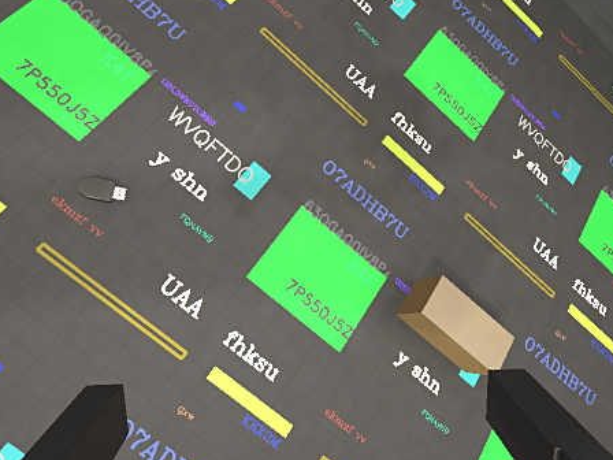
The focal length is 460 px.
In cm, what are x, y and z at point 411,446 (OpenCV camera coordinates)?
(7.6, 15.7, 33.3)

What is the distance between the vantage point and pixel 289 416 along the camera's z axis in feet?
1.01

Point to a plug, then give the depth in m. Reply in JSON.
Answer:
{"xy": [100, 189], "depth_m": 0.292}

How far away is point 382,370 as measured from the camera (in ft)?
1.11

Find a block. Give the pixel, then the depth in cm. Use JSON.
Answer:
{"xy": [456, 325], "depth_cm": 32.8}

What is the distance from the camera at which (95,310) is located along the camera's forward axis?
0.28 meters

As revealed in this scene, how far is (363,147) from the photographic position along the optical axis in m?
0.37

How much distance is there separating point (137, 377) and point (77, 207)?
0.368ft

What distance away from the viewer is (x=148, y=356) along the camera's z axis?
0.29 metres

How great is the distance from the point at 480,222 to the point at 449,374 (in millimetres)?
132

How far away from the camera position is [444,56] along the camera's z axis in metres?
0.42

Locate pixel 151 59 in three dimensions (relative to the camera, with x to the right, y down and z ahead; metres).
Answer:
(-0.110, -0.120, 0.327)

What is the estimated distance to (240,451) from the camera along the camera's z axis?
292 mm

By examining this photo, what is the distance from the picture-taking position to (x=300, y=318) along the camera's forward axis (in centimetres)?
32.5
